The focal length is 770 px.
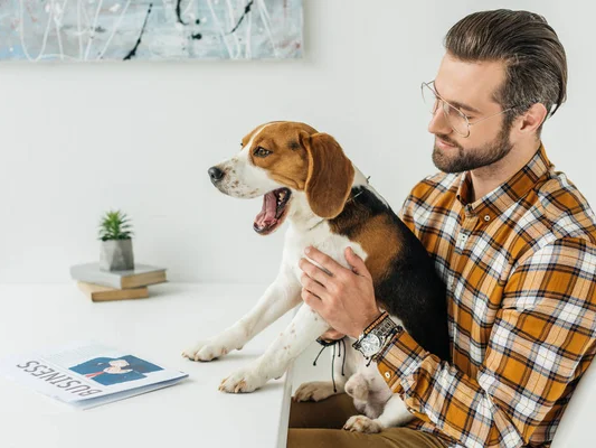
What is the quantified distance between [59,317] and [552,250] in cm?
116

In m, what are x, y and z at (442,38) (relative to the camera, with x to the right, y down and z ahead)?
(0.39, -0.50, 2.10)

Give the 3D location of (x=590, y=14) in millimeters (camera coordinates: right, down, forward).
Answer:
(777, -556, 2060)

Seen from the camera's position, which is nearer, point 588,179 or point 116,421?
point 116,421

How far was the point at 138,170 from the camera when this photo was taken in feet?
7.21

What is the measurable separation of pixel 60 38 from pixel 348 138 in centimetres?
83

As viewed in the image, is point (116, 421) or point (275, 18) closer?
point (116, 421)

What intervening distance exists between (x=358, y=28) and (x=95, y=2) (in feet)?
2.35

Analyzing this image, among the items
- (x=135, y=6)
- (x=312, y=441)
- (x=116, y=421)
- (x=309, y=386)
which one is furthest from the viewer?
(x=135, y=6)

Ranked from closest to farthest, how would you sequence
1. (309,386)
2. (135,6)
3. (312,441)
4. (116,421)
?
(116,421), (312,441), (309,386), (135,6)

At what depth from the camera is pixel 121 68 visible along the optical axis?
84.2 inches

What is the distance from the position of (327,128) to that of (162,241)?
574 mm

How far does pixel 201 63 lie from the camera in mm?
2129

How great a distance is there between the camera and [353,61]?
213 centimetres

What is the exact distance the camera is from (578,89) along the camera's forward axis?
2.10 m

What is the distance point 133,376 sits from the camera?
1374mm

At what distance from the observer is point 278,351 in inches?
53.8

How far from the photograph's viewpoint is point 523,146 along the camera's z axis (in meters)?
1.41

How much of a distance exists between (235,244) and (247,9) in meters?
0.65

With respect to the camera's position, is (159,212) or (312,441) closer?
(312,441)

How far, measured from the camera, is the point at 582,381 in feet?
4.11

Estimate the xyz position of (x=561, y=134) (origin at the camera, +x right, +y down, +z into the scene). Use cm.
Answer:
(72, -24, 212)

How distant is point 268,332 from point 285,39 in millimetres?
828
